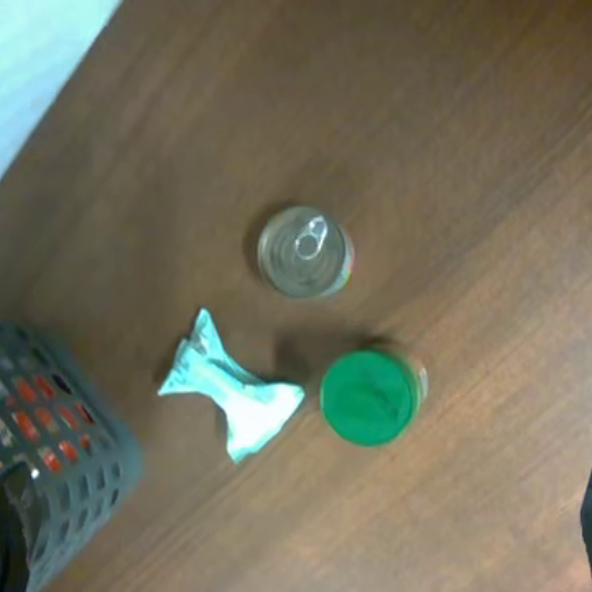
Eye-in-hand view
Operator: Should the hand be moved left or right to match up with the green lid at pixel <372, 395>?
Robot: right
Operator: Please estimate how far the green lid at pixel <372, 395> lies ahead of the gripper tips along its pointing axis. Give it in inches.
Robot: about 9.2 inches
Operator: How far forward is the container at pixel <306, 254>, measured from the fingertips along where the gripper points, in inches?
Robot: about 13.3 inches
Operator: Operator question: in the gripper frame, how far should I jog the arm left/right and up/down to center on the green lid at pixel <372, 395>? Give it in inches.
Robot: 1.5 inches to the right, then 5.7 inches down
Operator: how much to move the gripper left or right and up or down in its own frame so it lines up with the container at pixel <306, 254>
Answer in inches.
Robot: 0.3 inches to the left, then 3.1 inches down
